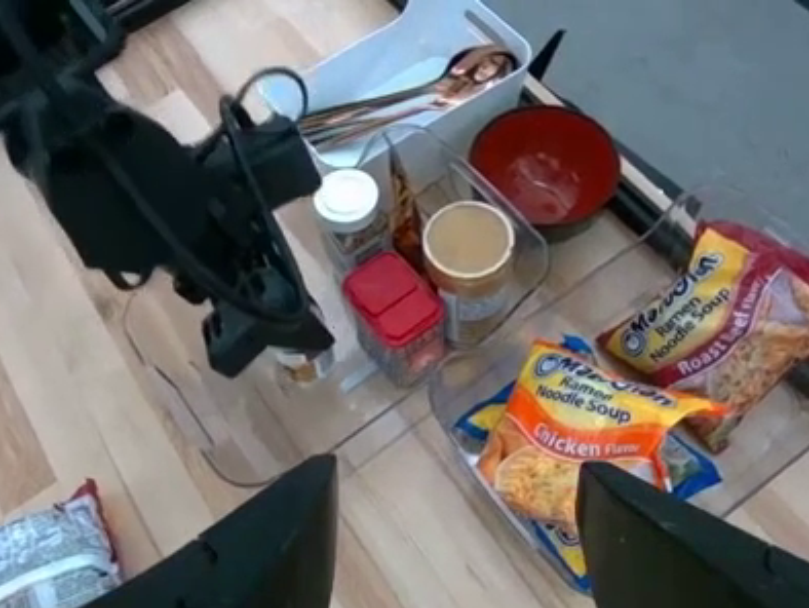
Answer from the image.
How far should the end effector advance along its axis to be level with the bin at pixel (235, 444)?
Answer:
0.364 meters.
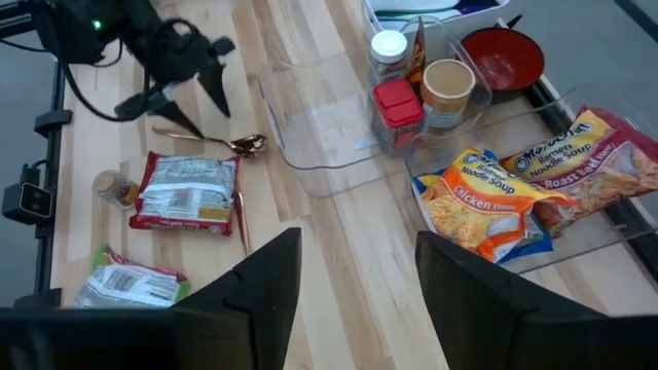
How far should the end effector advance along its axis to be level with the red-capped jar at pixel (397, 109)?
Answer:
0.322 meters.
